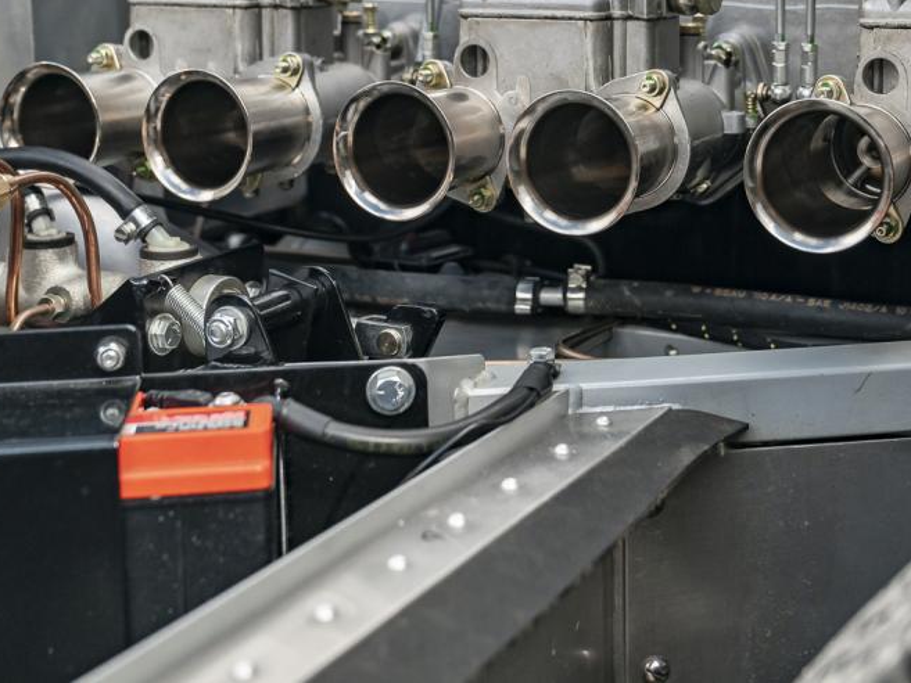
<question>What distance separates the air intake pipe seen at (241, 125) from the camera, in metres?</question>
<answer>1.201 m</answer>
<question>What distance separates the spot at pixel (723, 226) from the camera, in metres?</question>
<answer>1.264 m</answer>
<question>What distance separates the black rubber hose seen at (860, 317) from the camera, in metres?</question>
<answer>1.188 m</answer>
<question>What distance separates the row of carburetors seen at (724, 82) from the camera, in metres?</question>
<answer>1.193 m</answer>
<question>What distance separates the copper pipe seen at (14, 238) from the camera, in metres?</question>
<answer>1.133 m</answer>
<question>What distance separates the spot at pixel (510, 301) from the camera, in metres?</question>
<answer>1.245 m</answer>
